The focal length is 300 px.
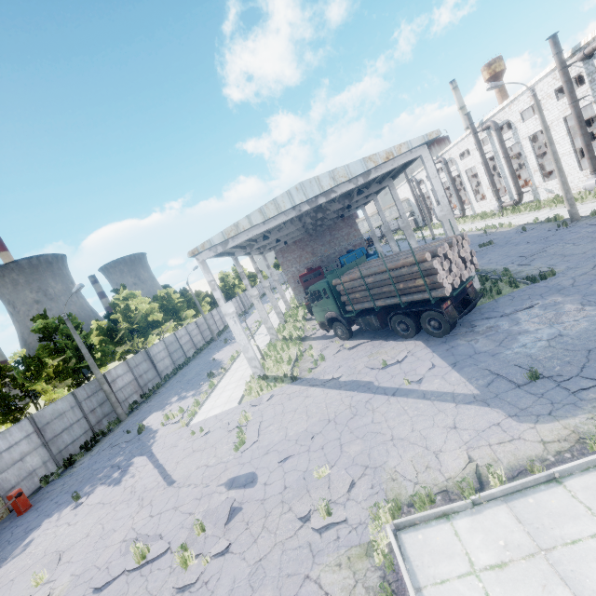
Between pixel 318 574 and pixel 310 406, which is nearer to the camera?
pixel 318 574

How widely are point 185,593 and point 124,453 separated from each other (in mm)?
11914

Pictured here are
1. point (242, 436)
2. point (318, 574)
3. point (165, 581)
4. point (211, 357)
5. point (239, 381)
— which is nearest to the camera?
point (318, 574)

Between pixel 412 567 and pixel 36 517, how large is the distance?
16.6 meters

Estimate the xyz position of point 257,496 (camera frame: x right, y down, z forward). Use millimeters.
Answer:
(-1117, 5483, 8219)

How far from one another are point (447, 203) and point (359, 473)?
1372 cm

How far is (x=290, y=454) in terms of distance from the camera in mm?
9305

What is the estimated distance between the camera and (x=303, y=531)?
6555 mm

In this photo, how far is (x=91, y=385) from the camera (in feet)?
72.4

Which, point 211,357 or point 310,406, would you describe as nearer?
point 310,406

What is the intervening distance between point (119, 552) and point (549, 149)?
29181mm

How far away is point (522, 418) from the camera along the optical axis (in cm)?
681

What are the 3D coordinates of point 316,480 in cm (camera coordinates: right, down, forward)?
(48, 478, 783)

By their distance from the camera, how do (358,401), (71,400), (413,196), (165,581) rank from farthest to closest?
(413,196), (71,400), (358,401), (165,581)

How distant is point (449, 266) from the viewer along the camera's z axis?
1174 centimetres

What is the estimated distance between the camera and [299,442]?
384 inches

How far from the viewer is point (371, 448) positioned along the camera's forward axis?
8055 millimetres

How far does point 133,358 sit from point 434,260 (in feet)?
88.3

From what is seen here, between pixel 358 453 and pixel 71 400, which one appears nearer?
pixel 358 453

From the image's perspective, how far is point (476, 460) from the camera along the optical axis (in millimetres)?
6328

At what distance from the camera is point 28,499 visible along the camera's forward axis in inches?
571

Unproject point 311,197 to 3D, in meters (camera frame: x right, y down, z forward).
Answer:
(0.70, -5.20, 15.49)

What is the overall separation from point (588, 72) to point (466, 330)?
27299 millimetres
